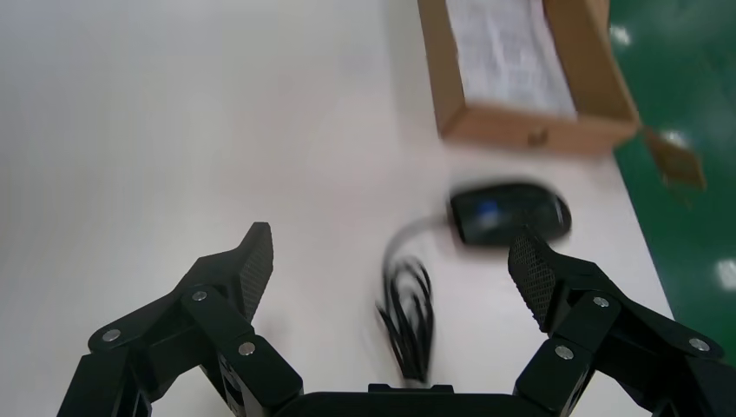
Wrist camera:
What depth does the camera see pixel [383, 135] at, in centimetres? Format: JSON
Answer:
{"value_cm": 32.6}
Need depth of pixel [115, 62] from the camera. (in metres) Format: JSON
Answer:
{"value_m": 0.292}
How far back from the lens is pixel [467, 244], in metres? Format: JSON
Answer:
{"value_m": 0.295}
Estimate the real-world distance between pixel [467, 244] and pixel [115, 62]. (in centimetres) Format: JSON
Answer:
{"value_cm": 30.9}
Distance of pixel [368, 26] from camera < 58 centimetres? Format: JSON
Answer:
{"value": true}
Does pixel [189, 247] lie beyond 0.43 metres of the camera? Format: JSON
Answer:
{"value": false}
